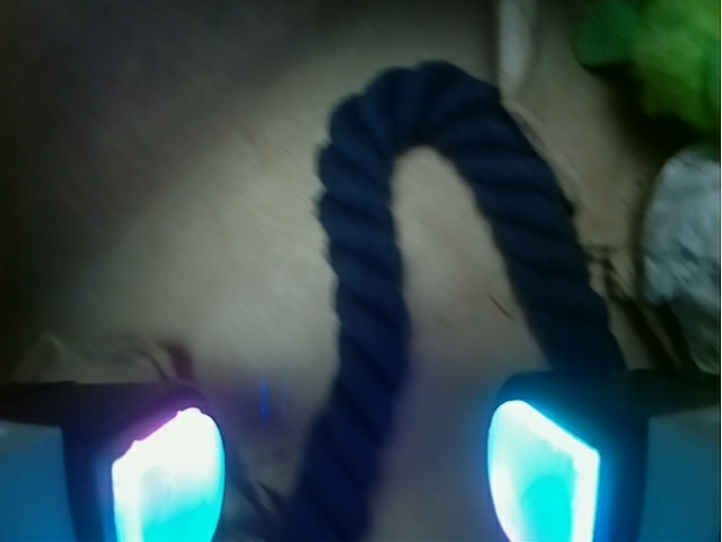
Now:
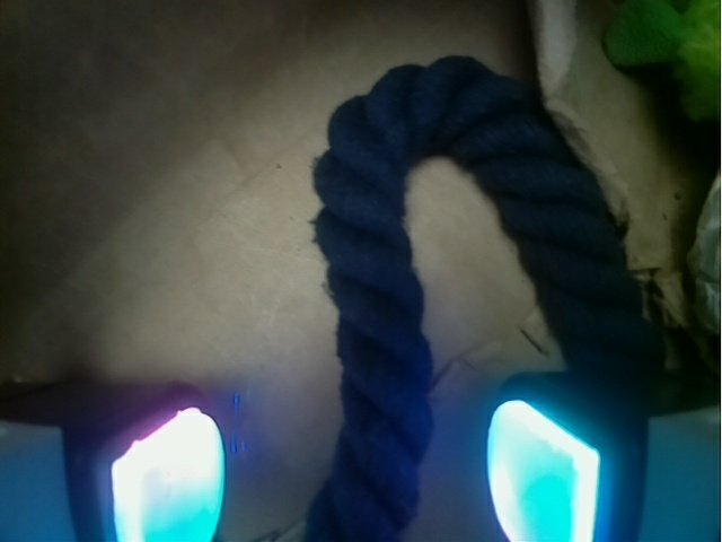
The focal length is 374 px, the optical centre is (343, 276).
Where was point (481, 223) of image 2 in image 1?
[457, 202]
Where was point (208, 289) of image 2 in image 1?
[229, 253]
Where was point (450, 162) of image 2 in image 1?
[432, 150]
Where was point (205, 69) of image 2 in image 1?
[228, 70]
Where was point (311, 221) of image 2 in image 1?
[313, 199]
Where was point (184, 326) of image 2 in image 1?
[210, 283]
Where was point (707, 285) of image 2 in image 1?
[647, 258]
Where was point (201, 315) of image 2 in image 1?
[223, 274]
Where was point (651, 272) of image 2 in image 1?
[604, 249]
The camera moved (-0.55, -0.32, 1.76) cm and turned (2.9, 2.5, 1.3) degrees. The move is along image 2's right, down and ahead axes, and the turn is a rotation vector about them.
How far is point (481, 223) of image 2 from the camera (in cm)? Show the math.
Match in image 1: (457, 202)
Lens distortion: small
Without the rotation = (457, 202) rotated by (-2.9, -2.5, -1.3) degrees = (437, 220)
Parallax in x = 437 - 481 = -44 px
Pixels from centre = 437 - 343 = 94 px
Depth = (focal length × move right - pixels from centre × move ahead) / parallax = (374 × (-0.55) - 94 × 1.76) / (-44) = (-205.7 - 165.44) / (-44) = -371.14 / (-44) = 8.4 cm
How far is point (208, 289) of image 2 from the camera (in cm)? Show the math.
Match in image 1: (229, 253)
Lens distortion: small
Without the rotation = (229, 253) rotated by (-2.9, -2.5, -1.3) degrees = (211, 275)
Parallax in y = 275 - 289 = -14 px
Pixels from centre = 275 - 276 = -1 px
Depth = (focal length × move down - pixels from centre × move ahead) / parallax = (374 × (-0.32) - (-1) × 1.76) / (-14) = (-119.68 - (-1.76)) / (-14) = -117.92 / (-14) = 8.4 cm
